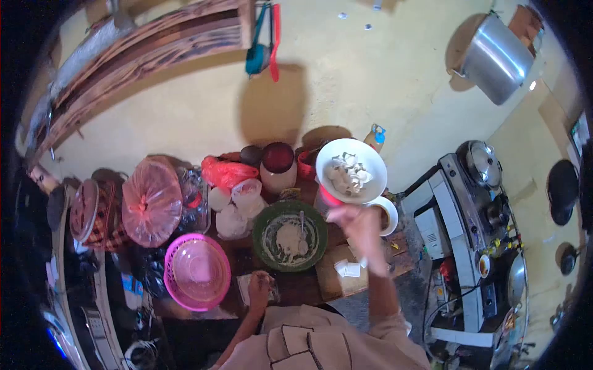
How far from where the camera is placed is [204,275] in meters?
0.555

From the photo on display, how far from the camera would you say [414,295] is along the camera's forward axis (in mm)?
1337

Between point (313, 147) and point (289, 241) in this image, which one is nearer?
point (289, 241)

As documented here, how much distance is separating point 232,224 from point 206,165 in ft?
0.784

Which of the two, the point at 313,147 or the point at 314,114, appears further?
the point at 313,147

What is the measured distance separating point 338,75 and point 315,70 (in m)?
0.070

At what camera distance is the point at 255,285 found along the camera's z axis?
17.16 inches

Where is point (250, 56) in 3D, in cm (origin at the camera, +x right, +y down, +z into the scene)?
(-12.8, -30.6, 36.0)

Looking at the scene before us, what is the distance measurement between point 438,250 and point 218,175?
1701 millimetres

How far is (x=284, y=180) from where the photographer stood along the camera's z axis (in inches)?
26.03

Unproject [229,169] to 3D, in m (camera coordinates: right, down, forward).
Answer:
(-0.240, -0.055, 0.580)

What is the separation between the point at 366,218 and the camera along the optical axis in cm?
31.4

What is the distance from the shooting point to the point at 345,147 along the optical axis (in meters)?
0.523

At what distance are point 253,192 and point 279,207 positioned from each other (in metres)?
0.117

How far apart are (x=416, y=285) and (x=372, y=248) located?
1.613 metres

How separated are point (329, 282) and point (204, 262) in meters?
0.443

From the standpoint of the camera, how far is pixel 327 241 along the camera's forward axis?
631 mm

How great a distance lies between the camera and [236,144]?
2.136 ft

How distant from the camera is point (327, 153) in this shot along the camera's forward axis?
498mm

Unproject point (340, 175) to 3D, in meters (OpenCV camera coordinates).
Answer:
(0.097, -0.029, 0.502)
